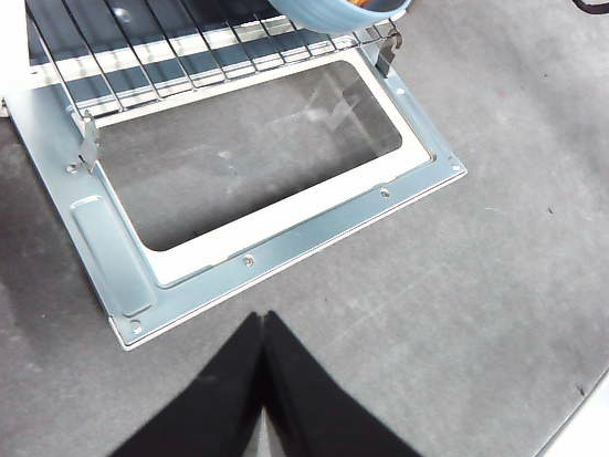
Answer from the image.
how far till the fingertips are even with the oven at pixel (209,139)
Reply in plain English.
Along the gripper's pointing direction, the oven at pixel (209,139) lies ahead of the fingertips by 26.9 cm.
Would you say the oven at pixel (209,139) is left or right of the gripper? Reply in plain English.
Horizontally, the oven at pixel (209,139) is offset from the gripper to the left.
